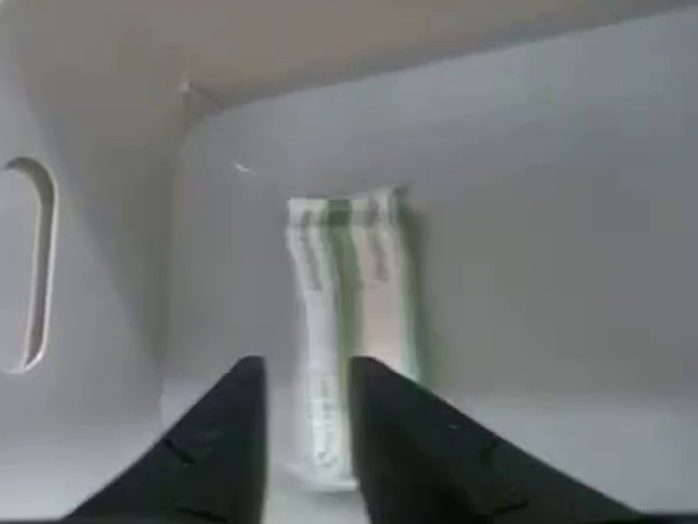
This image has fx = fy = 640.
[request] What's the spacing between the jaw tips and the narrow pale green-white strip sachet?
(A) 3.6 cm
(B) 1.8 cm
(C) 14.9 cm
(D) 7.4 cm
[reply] (D) 7.4 cm
